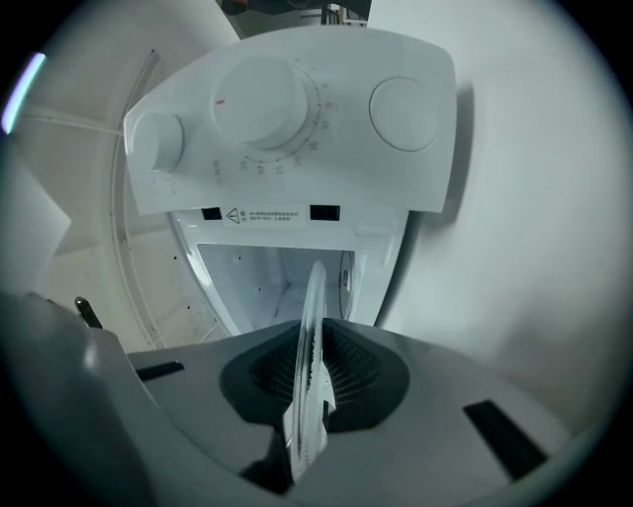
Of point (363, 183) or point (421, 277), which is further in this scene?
point (421, 277)

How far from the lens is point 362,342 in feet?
0.242

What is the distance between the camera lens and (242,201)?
8.1cm

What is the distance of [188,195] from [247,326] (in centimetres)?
24.9

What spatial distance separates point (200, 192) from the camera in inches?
3.10

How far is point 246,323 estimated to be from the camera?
24.5cm

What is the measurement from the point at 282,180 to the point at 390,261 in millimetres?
110

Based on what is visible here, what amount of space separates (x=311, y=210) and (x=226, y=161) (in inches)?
2.55

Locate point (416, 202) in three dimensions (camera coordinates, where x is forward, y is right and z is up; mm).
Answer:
(72, 54, 26)

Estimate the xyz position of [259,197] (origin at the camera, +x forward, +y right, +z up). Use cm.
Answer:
(7.9, -3.4, 3.0)

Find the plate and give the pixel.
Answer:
[309, 338]

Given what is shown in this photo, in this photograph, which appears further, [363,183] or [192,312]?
[192,312]

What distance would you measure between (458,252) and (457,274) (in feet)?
0.046

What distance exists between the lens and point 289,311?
40.9cm

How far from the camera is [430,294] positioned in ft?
0.317

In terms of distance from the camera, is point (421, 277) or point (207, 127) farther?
point (421, 277)

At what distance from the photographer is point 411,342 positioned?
65mm

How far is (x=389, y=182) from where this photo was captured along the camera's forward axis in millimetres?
68

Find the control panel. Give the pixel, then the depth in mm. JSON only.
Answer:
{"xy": [288, 120], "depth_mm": 54}
